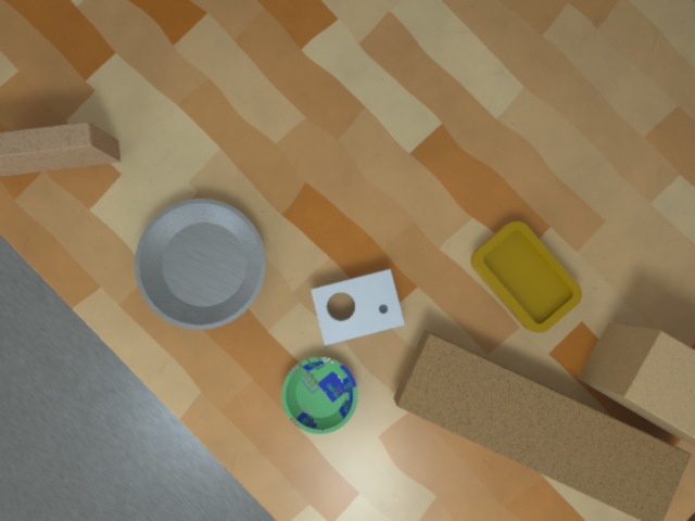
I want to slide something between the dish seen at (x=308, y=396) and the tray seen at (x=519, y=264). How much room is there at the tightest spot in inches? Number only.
5.3
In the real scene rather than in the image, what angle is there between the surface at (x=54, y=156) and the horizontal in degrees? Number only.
90
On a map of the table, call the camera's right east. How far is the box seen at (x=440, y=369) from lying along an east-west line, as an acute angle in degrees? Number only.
25
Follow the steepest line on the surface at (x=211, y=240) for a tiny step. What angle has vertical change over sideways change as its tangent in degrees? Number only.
0
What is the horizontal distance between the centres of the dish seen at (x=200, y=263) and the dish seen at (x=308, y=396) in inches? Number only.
5.8
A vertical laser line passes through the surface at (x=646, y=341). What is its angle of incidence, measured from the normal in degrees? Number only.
90
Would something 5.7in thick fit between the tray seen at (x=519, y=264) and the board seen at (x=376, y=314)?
no
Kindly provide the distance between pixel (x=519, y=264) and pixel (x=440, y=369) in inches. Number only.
4.5
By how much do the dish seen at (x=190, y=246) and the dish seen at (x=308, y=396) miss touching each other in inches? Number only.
2.4
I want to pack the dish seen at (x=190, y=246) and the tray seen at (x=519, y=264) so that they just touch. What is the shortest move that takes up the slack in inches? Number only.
6.8
